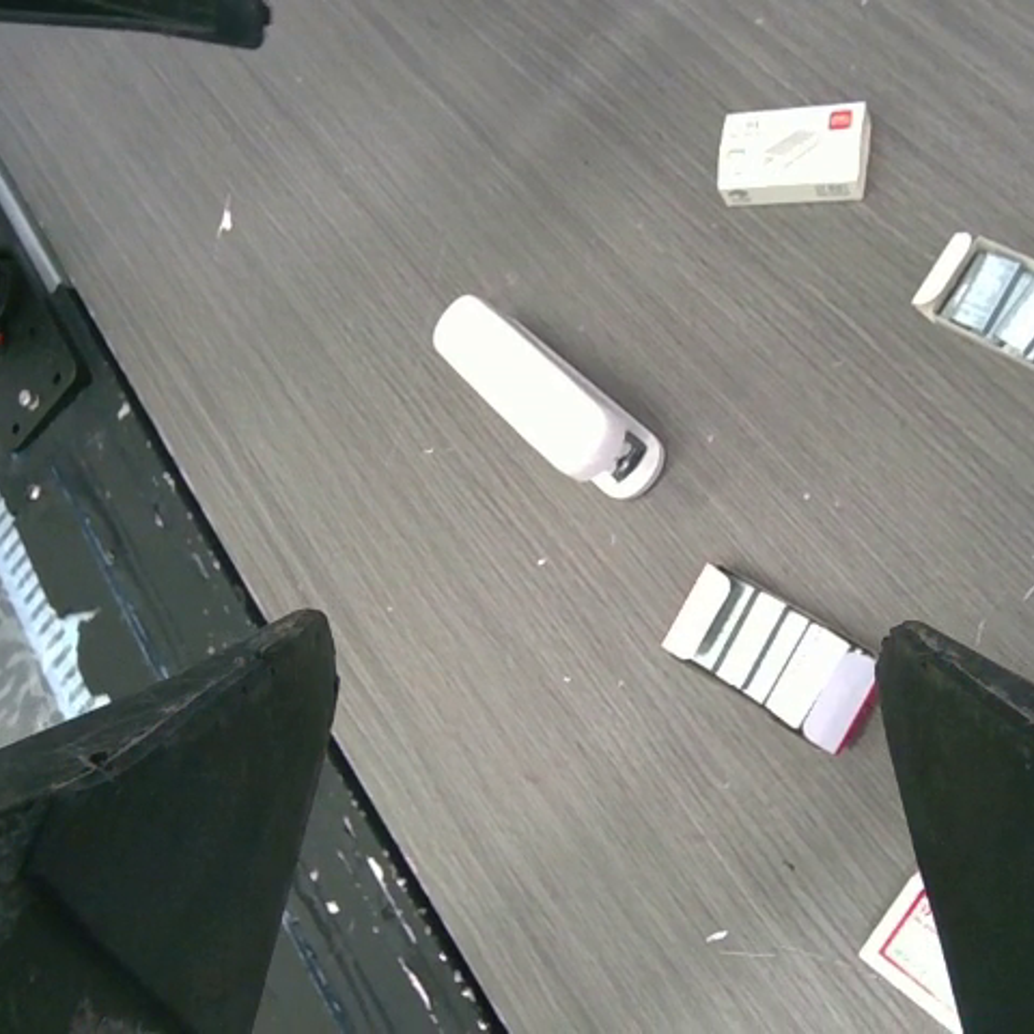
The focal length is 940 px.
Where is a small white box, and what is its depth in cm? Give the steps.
Position in the image: (795, 149)
Edges: (718, 159), (869, 150)
Span in pixels = √((869 − 718)² + (159 − 150)²) = 151 px
Physical span ≈ 5.7 cm
Distance = focal length × physical span ÷ span in pixels = 940 × 5.7 ÷ 151 = 35.5 cm
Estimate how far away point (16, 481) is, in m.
0.522
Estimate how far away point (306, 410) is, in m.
0.449
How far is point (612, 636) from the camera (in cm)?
37.0
